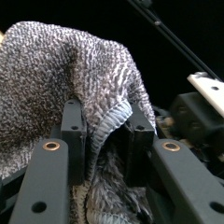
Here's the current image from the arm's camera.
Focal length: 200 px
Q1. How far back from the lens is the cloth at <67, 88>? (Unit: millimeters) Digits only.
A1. 103

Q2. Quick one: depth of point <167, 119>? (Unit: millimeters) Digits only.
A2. 214

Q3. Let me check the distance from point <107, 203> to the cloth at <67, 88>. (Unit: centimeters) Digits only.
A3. 5.8

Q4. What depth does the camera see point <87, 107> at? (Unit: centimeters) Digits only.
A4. 8.9

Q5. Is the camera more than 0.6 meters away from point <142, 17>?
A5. Yes

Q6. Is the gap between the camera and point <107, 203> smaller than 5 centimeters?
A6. No

